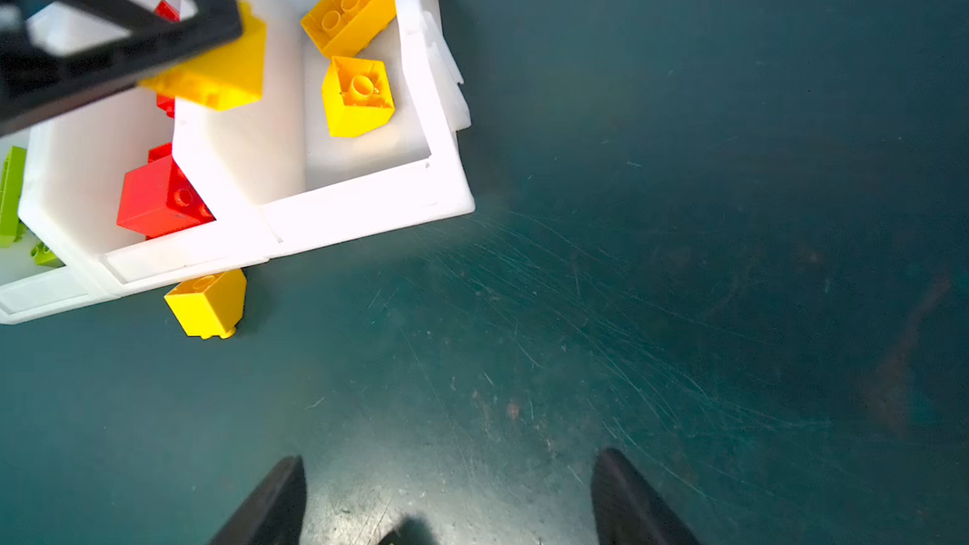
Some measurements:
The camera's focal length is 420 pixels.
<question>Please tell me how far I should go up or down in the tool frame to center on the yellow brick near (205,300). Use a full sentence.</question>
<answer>For the arm to point straight at the yellow brick near (205,300), its up/down shift in the gripper's own frame is 1.9 inches down.</answer>
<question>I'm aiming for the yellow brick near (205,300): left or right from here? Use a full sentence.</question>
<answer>To center on the yellow brick near (205,300), the arm must translate left.</answer>
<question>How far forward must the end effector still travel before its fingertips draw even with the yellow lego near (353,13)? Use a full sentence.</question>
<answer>Along where the gripper points, the separation between its tips and the yellow lego near (353,13) is 8.6 inches.</answer>
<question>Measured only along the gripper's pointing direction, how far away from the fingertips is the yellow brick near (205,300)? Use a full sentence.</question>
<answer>In the pointing direction, the distance still to close between the jaws and the yellow brick near (205,300) is 5.5 inches.</answer>
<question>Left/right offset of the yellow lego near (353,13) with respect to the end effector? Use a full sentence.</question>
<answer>Seen from the wrist camera, the yellow lego near (353,13) is offset from the fingertips by 1.7 inches left.</answer>
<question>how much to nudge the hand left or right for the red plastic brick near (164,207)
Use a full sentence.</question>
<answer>The arm's lateral step to align the jaws with the red plastic brick near (164,207) is 5.7 inches left.</answer>
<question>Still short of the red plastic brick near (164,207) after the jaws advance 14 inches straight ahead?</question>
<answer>Nope</answer>
